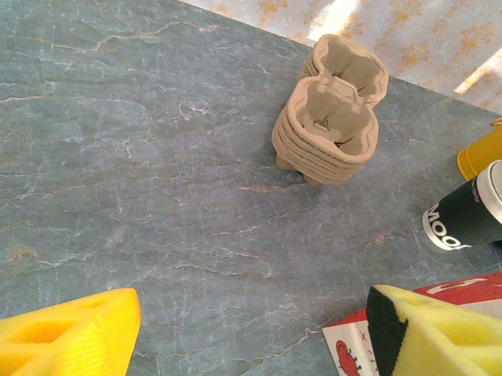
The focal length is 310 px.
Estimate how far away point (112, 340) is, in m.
0.079
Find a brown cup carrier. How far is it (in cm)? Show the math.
Pixel: (323, 139)
Edges: (283, 108), (371, 154)
Size in pixels = sqrt((371 - 283)**2 + (154 - 108)**2) = 99 px
True size ~ 10.5 cm
Depth = focal length * true size / size in pixels = 310 * 10.5 / 99 = 32.9 cm
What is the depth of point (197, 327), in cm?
27.8
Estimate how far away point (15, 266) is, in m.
0.259
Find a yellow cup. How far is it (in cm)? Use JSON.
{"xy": [474, 158], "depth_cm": 48.3}
